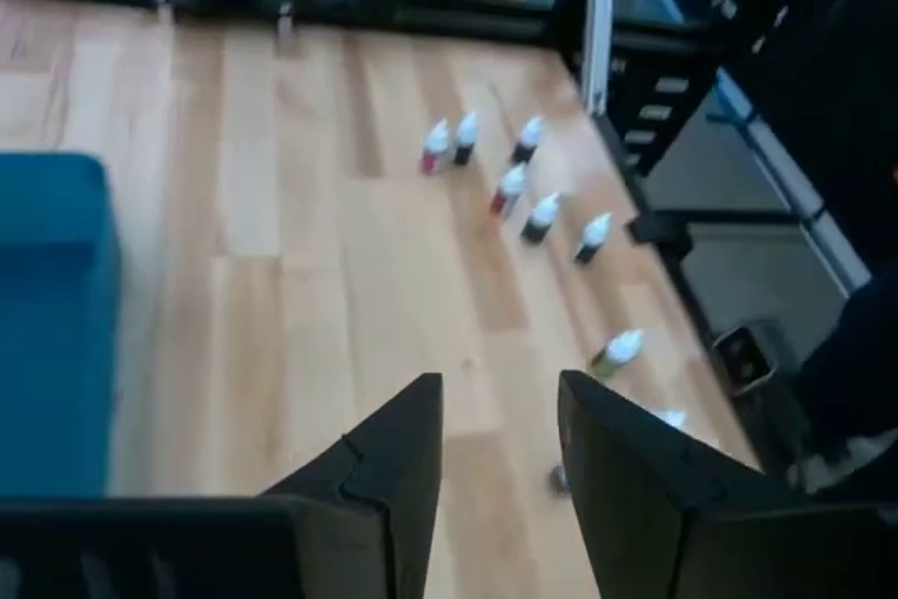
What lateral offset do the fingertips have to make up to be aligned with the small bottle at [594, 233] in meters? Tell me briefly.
0.099 m right.

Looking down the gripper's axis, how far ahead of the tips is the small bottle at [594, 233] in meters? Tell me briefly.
About 0.327 m along the axis.

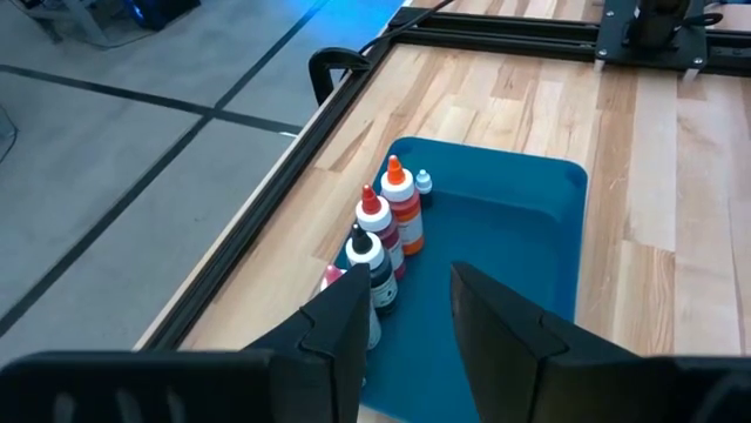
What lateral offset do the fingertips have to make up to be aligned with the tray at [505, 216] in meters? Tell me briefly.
0.123 m right.

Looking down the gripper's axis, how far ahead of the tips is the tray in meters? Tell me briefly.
About 0.279 m along the axis.

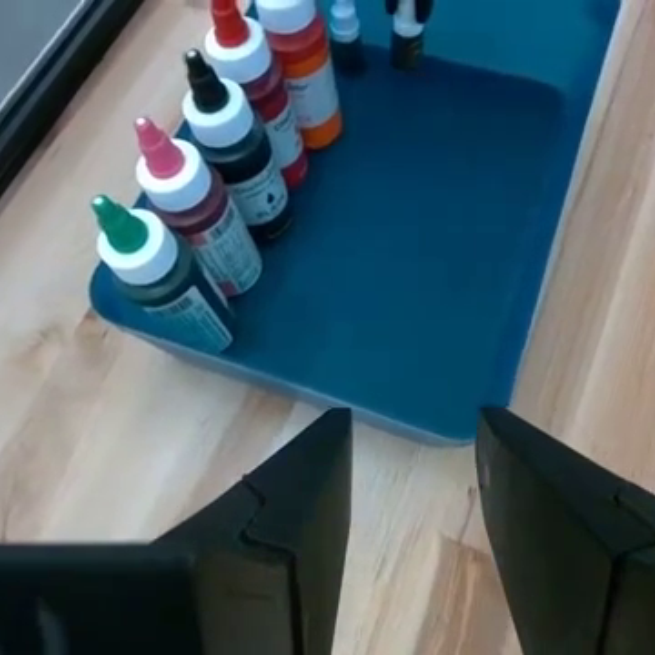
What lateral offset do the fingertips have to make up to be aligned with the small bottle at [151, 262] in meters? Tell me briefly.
0.093 m left.

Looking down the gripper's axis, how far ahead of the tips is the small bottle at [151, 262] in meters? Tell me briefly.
About 0.126 m along the axis.

